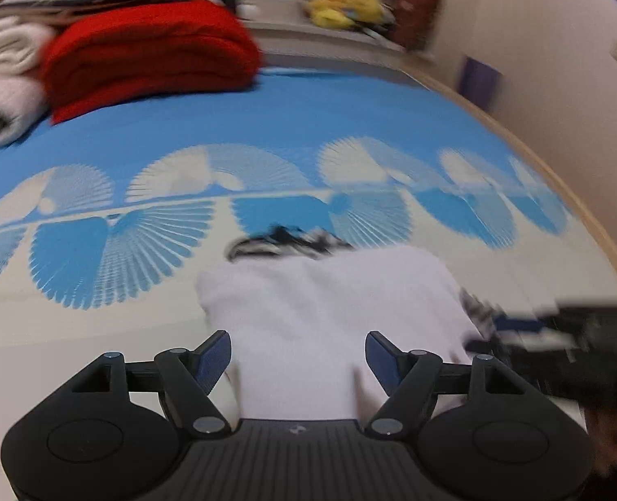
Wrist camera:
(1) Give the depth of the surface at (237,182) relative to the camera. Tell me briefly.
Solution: Close to 41.4 cm.
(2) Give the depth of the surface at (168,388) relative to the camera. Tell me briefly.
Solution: Close to 7.1 cm.
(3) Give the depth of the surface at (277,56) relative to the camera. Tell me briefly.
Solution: Close to 95.0 cm.
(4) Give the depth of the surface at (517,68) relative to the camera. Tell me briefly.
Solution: Close to 98.0 cm.
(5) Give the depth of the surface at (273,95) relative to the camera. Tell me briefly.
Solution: Close to 66.3 cm.
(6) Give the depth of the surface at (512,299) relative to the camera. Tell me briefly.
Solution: Close to 35.1 cm.
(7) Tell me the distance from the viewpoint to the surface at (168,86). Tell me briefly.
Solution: Roughly 60.2 cm.
